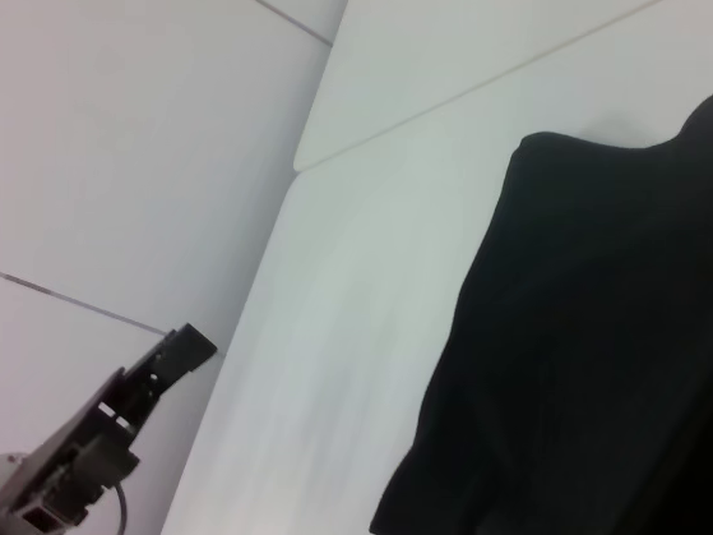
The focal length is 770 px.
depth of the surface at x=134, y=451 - 83.6cm
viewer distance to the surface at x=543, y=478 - 35.5cm
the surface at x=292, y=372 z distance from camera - 65.1cm
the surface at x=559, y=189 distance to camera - 41.3cm
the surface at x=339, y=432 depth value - 54.3cm
